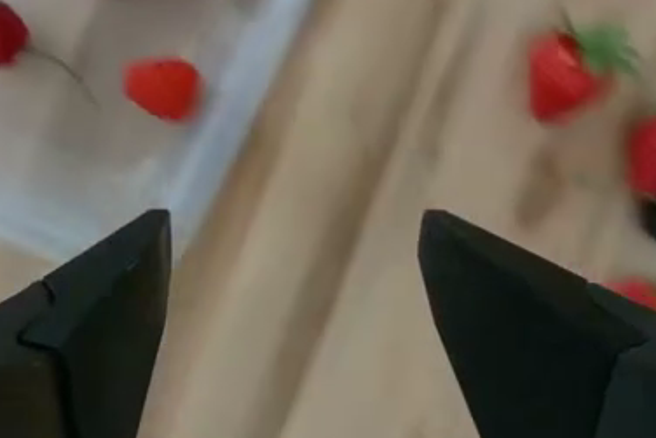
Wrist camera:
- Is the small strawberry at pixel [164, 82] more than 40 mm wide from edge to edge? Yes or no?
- No.
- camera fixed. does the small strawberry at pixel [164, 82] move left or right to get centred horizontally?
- Right.
